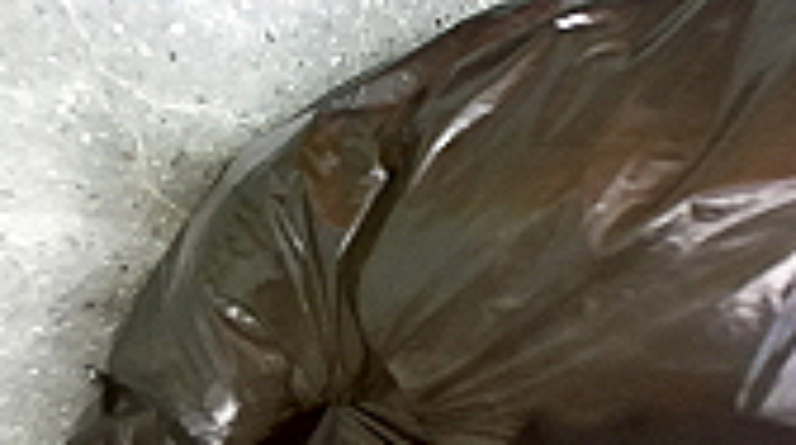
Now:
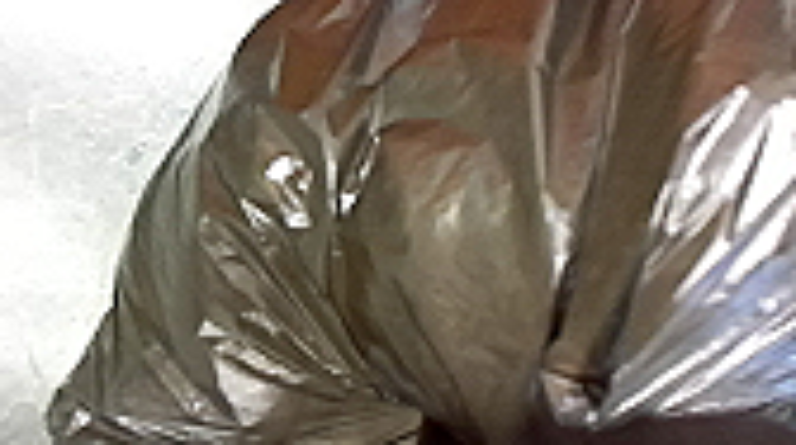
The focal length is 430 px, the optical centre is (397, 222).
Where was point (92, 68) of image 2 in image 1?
out of view
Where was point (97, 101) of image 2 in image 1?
out of view
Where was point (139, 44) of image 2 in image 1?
out of view
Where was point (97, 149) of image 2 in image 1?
out of view
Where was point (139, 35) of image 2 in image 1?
out of view
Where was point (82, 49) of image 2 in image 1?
out of view
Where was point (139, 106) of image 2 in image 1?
out of view
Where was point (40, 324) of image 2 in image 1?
out of view
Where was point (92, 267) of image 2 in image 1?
out of view
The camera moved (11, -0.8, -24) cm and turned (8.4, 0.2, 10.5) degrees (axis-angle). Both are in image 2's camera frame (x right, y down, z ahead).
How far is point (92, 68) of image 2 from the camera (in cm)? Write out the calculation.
In image 1: out of view, so can't triangulate
Depth ≈ 33.7 cm
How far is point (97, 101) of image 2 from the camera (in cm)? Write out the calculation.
In image 1: out of view, so can't triangulate
Depth ≈ 34.2 cm
